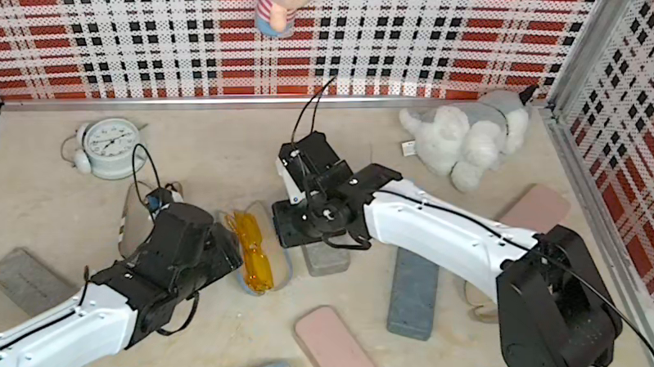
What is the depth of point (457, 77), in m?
1.250
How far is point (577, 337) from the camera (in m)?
0.520
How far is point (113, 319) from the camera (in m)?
0.585
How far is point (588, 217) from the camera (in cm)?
108.5
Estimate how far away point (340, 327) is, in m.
0.907
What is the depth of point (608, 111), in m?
1.128
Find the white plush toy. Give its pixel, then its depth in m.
(448, 141), 1.052 m
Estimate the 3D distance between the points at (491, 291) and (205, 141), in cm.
78.8
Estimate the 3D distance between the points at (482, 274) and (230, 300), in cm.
49.2
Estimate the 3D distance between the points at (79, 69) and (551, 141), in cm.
95.8
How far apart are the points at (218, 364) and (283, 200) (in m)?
0.270
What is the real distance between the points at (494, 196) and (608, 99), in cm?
29.9
